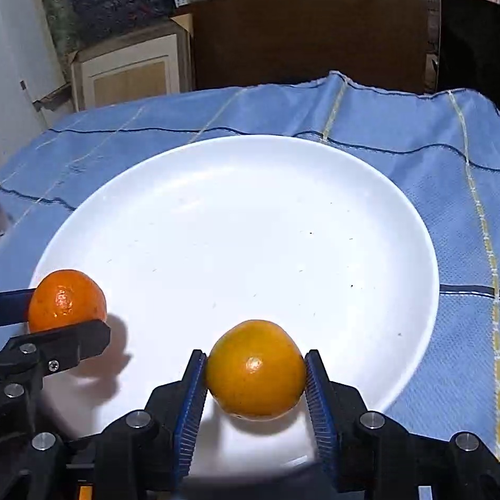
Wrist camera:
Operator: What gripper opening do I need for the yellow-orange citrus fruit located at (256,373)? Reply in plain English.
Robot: The true width of the yellow-orange citrus fruit located at (256,373) is 3.7 centimetres.
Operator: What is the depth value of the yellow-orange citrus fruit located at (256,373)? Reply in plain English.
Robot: Seen from the camera, the yellow-orange citrus fruit located at (256,373) lies at a depth of 10.9 centimetres.
